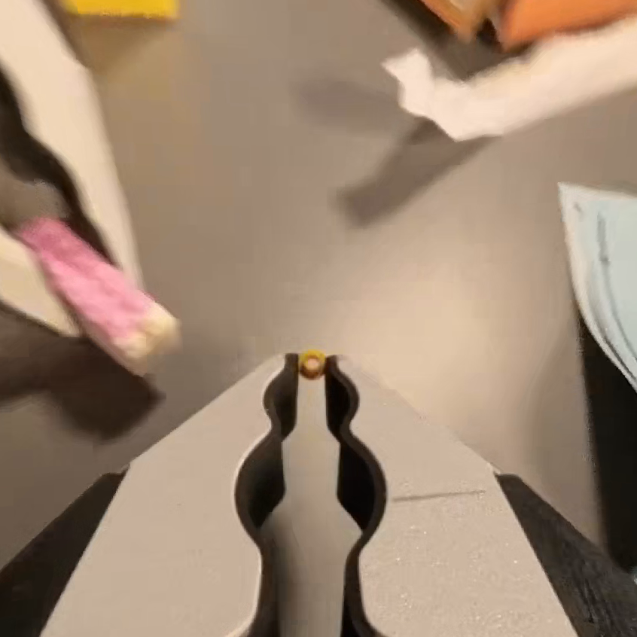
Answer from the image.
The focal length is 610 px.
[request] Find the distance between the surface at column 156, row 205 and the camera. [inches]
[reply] 9.3 inches.
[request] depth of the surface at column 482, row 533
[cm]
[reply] 8.1 centimetres.
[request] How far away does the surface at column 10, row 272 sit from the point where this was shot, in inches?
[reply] 6.5 inches.
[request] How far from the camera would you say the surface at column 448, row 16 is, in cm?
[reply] 31.8 centimetres.
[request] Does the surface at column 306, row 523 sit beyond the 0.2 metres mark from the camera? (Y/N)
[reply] N.
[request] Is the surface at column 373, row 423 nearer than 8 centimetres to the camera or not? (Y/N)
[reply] N.
